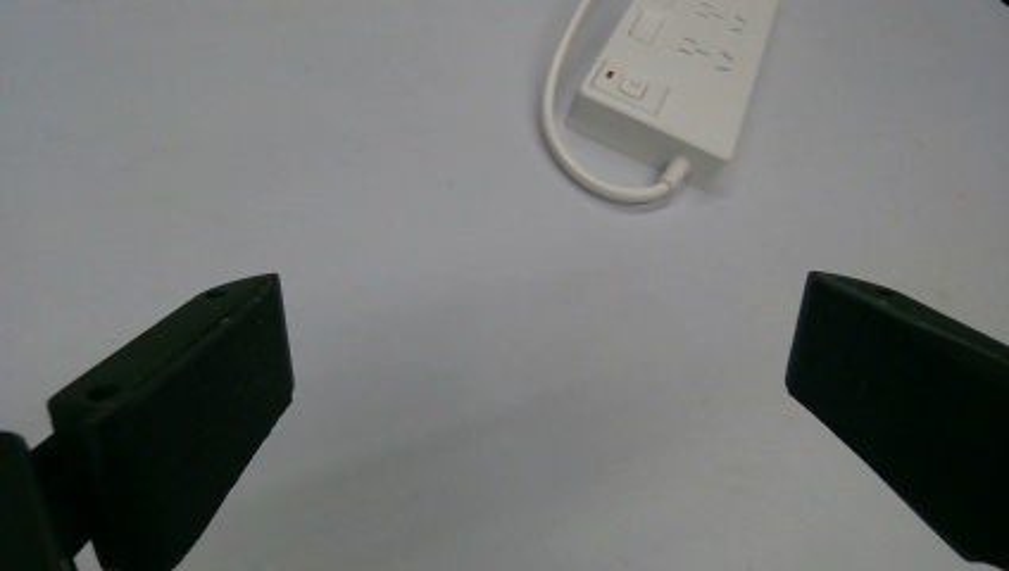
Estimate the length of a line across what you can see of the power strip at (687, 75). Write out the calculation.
True size: about 8.5 cm
Edges: (603, 50), (749, 94)
Size in the image = sqrt((749 - 603)^2 + (94 - 50)^2) = 152 px
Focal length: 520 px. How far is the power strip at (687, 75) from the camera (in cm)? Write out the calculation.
Distance from the camera = focal length * true size / size in the image = 520 * 8.5 / 152 = 29.1 cm
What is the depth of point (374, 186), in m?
0.24
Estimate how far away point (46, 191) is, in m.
0.21
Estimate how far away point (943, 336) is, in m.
0.07
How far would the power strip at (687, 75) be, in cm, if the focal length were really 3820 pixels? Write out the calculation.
Distance from the camera = focal length * true size / size in the image = 3820 * 8.5 / 152 = 213.6 cm
